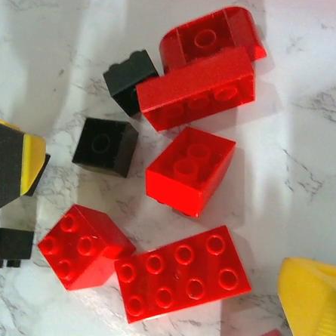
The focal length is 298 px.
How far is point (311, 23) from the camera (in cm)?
18.0
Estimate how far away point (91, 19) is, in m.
0.26
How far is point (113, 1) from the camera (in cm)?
25.2
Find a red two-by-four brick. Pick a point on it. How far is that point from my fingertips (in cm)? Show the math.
Where the fingertips would meet: at (132, 271), depth ≈ 9.3 cm
Red two-by-four brick: at (183, 274), depth ≈ 14.5 cm
Ahead = object depth - fingertip depth = 14.5 - 9.3 = 5.2 cm
Right of the fingertips ≈ 2.5 cm
Down from the fingertips ≈ 2.1 cm
Distance = √(ahead² + right² + down²) = √(5.2² + 2.5² + 2.1²) = 6.1 cm
